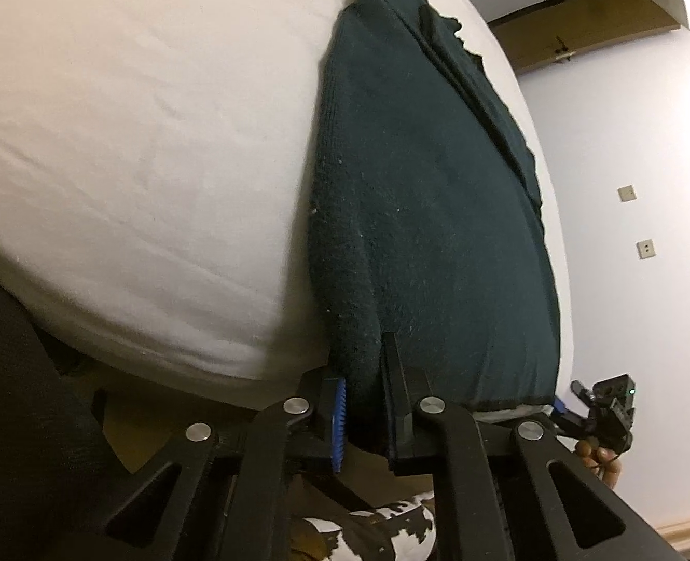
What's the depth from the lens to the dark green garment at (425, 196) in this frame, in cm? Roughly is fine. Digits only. 20
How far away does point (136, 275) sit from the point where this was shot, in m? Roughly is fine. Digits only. 0.08
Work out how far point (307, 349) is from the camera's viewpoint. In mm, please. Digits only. 121
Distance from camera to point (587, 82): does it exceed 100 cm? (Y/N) Y
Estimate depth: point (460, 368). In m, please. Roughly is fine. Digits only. 0.19
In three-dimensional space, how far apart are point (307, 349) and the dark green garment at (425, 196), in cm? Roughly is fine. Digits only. 13
